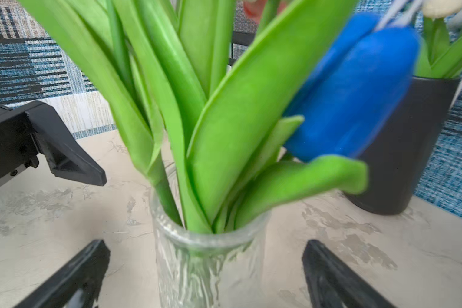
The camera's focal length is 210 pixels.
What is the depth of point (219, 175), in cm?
7.1
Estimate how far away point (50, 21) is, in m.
0.085
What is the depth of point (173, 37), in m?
0.071
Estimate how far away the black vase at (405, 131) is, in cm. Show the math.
Physical span ~ 20.7 cm
Opposite edges: (369, 211), (429, 78)
Span in pixels = sqrt((429 - 369)**2 + (211 - 78)**2) = 146 px
Distance = focal length * physical span / span in pixels = 210 * 20.7 / 146 = 29.8 cm
